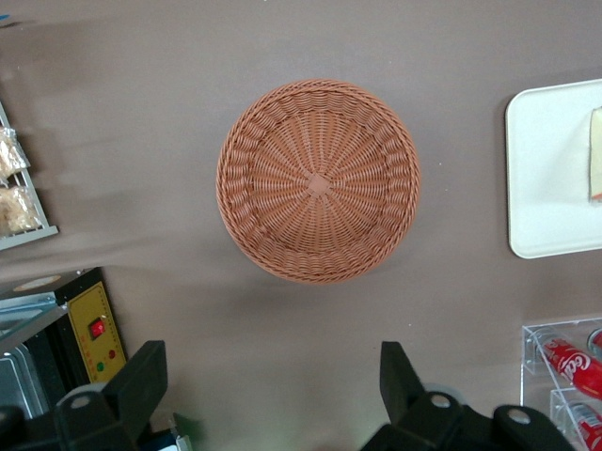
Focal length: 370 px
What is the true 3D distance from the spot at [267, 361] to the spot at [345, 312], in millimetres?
The actual distance between the spot at [267, 361] and the spot at [345, 312] is close to 164 millimetres.

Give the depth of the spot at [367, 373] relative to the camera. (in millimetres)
Relative to the camera, the spot at [367, 373] sits at a depth of 646 millimetres.

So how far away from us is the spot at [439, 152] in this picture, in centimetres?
From the viewpoint of this photo, the spot at [439, 152] is 57.1 centimetres away.

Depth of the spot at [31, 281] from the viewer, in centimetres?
Along the camera's viewing axis, the spot at [31, 281] is 58.6 centimetres out.

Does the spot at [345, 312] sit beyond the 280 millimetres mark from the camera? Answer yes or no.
yes

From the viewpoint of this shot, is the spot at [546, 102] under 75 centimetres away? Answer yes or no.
yes

